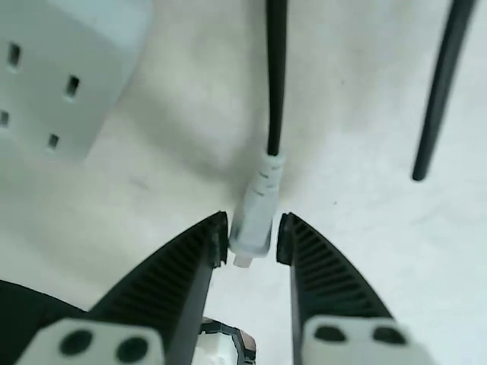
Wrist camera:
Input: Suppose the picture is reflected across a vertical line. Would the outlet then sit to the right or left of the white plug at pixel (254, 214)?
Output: Right
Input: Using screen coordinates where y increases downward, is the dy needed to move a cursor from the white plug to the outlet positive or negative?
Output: Negative
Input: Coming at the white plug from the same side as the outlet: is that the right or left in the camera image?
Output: Left
